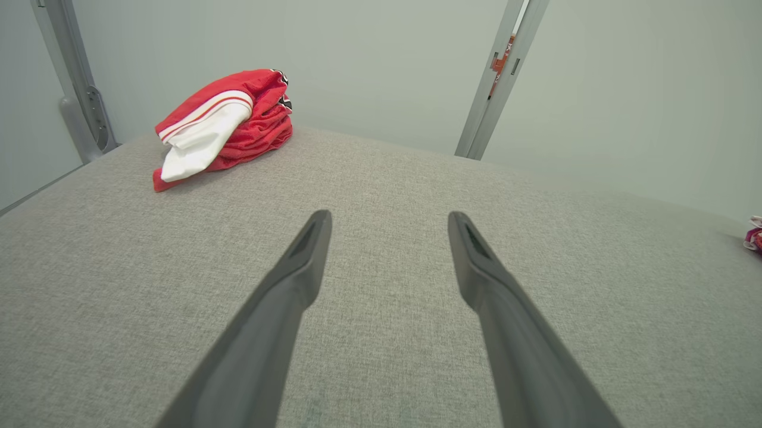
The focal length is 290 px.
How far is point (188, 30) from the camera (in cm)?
65.1
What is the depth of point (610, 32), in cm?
59.6
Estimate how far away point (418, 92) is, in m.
0.695
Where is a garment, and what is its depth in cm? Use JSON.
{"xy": [228, 125], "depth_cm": 28.7}
